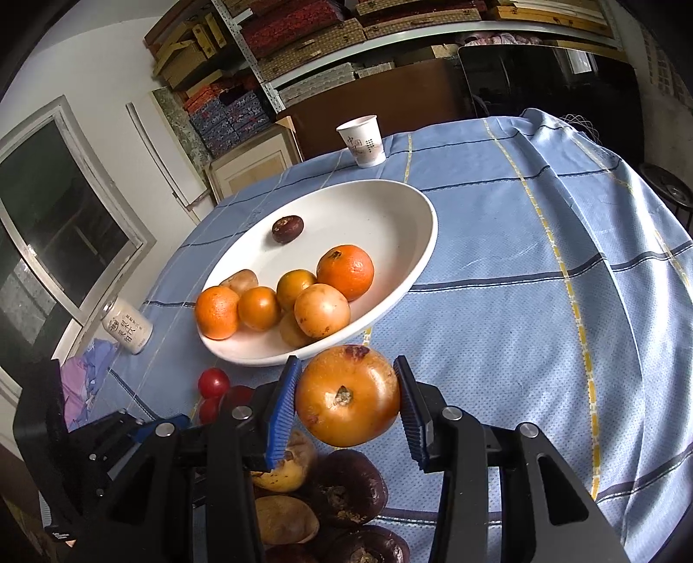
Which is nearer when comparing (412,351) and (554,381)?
(554,381)

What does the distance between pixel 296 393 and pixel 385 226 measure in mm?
215

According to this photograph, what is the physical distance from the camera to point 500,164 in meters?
0.295

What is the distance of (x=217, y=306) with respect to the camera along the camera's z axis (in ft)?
0.677

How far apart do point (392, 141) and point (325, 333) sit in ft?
1.526

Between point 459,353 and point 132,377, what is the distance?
17.21 inches

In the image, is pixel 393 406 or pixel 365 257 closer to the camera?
pixel 393 406

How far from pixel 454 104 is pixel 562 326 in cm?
119.3

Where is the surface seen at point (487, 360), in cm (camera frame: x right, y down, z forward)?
(8.8, 4.2, 15.0)

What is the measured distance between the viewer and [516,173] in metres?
0.267

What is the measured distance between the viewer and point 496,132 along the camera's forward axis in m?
0.368

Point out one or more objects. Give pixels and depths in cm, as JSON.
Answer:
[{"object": "orange fruit", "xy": [347, 396], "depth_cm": 9.8}, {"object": "paper cup", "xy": [362, 141], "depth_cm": 39.6}, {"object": "drink can", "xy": [128, 325], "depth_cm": 30.8}, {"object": "white oval plate", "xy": [416, 264], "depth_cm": 17.5}]

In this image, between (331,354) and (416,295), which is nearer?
(331,354)

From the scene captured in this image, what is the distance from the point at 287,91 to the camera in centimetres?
105.1

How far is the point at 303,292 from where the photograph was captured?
18.0cm

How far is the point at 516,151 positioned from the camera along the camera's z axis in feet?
1.000

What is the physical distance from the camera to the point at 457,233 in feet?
0.779

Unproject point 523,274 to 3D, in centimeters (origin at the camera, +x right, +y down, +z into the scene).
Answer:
(13.8, -1.7, 17.8)
